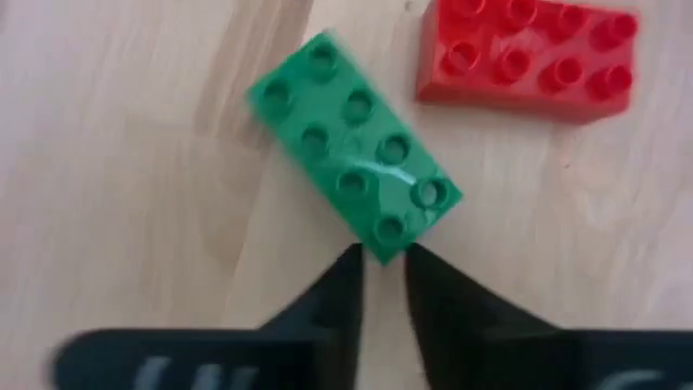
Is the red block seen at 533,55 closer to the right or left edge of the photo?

Right

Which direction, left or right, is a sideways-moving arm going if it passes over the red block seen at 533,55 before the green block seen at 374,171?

Left

